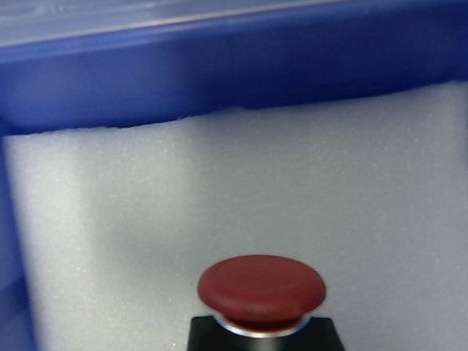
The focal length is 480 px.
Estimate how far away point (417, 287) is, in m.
0.185
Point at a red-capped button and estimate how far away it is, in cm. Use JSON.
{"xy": [260, 291], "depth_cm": 13.2}
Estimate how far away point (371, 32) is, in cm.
14.8
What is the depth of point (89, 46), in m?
0.139
